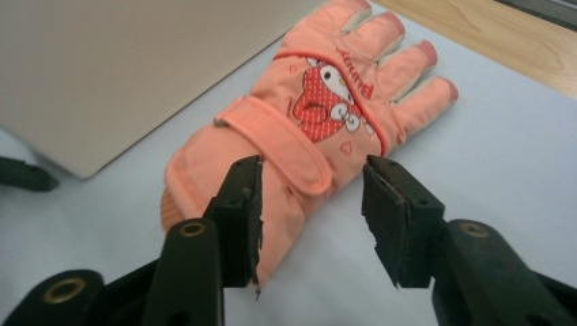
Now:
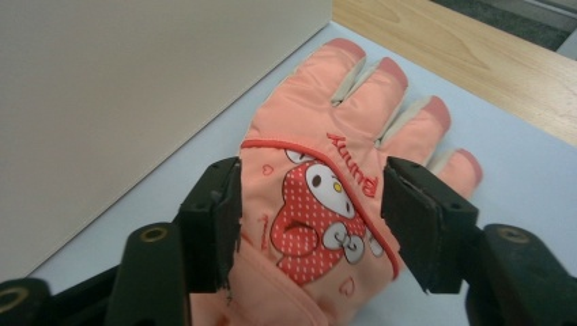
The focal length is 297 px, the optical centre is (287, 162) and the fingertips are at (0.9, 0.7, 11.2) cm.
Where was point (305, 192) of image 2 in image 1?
[319, 82]
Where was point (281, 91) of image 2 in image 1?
[304, 22]
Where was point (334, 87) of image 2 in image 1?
[343, 22]
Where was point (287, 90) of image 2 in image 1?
[309, 21]
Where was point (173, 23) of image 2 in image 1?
out of view
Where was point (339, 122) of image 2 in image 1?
[346, 45]
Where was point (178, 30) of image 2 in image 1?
out of view
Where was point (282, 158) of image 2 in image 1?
[303, 62]
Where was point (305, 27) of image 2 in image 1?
out of view
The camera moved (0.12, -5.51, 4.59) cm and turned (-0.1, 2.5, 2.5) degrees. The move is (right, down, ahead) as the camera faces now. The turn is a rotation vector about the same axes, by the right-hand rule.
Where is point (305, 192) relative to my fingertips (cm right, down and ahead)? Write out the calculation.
Match in image 1: (319, 82)
Lens distortion: small
With the camera's turn undone = (319, 82) rotated by (0.1, -2.5, -2.5) degrees = (302, 81)
Parallax in y = 81 - 192 = -111 px
Pixels from centre = 81 - 162 = -81 px
Depth = (focal length × move down - pixels from centre × move ahead) / parallax = (297 × (-5.51) - (-81) × 4.59) / (-111) = (-1636.47 - (-371.79)) / (-111) = -1264.68 / (-111) = 11.4 cm
Right of the camera = (x - centre x) × depth / focal length = (305 - 287) × 11.4 / 297 = 0.7 cm
Down from the camera = (y - centre y) × depth / focal length = (192 - 162) × 11.4 / 297 = 1.2 cm
Offset = (right, down, depth) - fingertips = (0.7, 1.2, 11.4) - (0.9, 0.7, 11.2) = (-0.2, 0.5, 0.2) cm
If I closed now, would that point be between the fingertips? yes
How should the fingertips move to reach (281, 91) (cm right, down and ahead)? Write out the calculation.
Match in image 1: (304, 22)
Lens distortion: small
With the camera's turn undone = (304, 22) rotated by (0.1, -2.5, -2.5) degrees = (285, 21)
Parallax in y = 21 - 91 = -70 px
Pixels from centre = 21 - 162 = -141 px
Depth = (focal length × move down - pixels from centre × move ahead) / parallax = (297 × (-5.51) - (-141) × 4.59) / (-70) = (-1636.47 - (-647.19)) / (-70) = -989.28 / (-70) = 14.1 cm
Right of the camera = (x - centre x) × depth / focal length = (281 - 287) × 14.1 / 297 = -0.3 cm
Down from the camera = (y - centre y) × depth / focal length = (91 - 162) × 14.1 / 297 = -3.4 cm
Offset = (right, down, depth) - fingertips = (-0.3, -3.4, 14.1) - (0.9, 0.7, 11.2) = (-1.2, -4.1, 2.9) cm
If I closed now, would that point be between the fingertips? no
